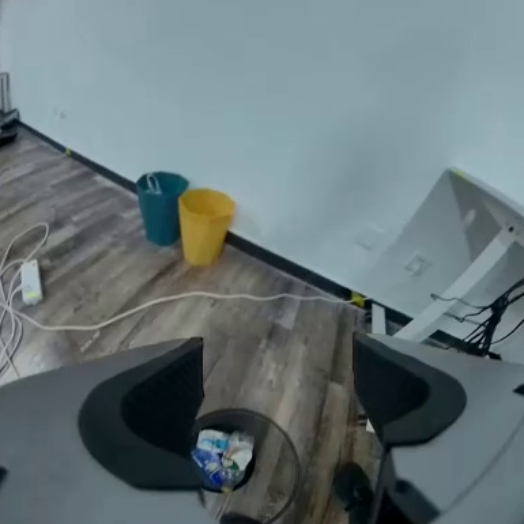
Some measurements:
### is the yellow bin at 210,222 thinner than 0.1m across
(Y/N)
N

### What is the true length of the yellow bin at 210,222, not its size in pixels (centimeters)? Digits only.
35.5

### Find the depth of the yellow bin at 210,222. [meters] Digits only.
0.789

